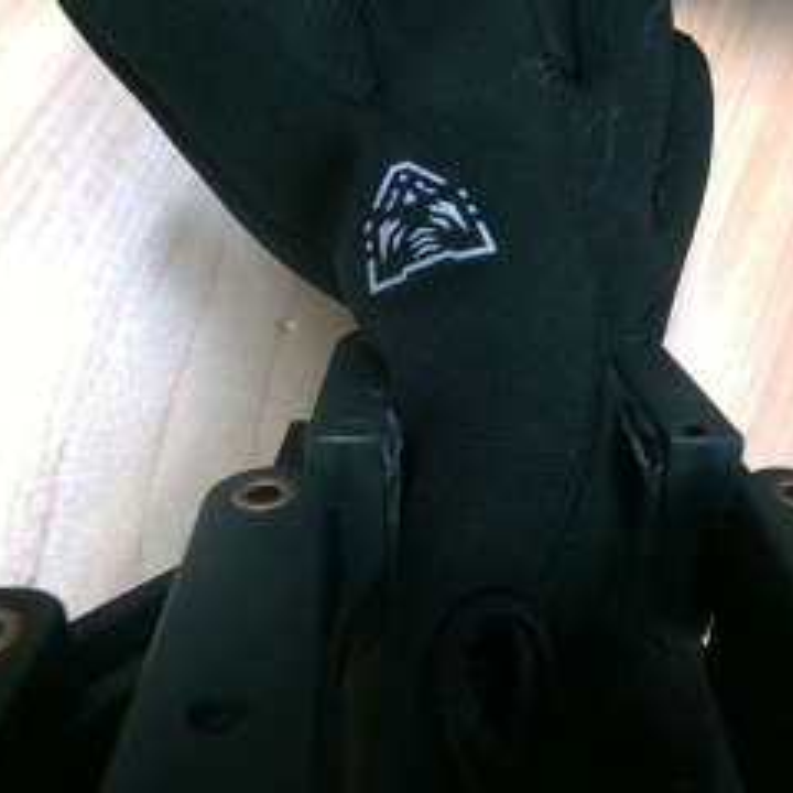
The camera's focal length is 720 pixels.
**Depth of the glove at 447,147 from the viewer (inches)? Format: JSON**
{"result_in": 3.7}

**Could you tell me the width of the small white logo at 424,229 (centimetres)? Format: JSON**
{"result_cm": 1.4}

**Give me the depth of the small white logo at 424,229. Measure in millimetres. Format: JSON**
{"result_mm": 91}

